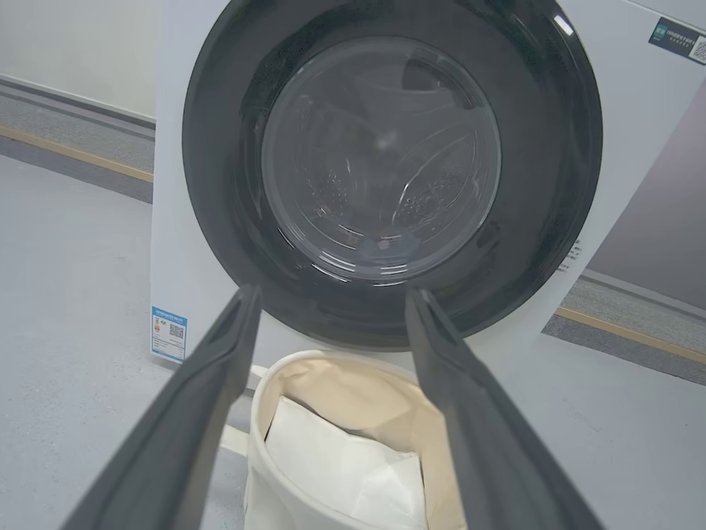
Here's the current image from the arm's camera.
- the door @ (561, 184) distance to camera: 0.393 m
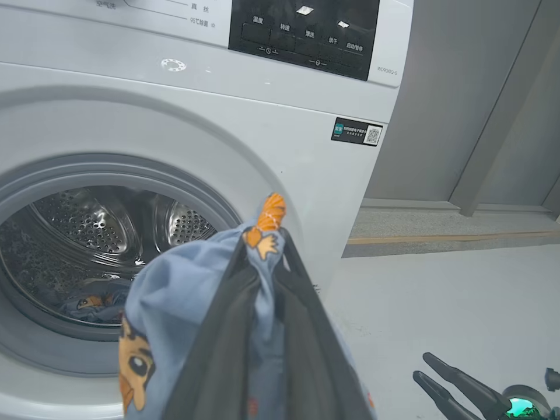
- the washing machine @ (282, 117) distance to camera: 0.291 m
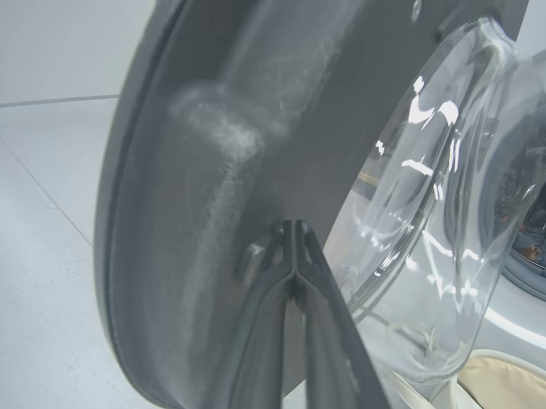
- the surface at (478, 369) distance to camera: 0.456 m
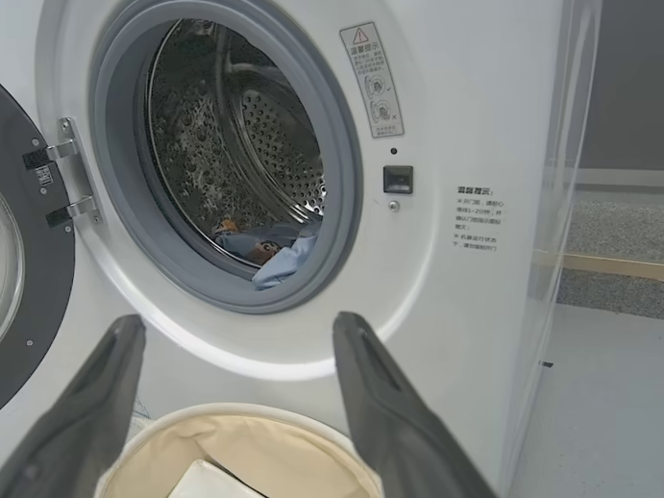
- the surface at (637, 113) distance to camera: 1.118 m
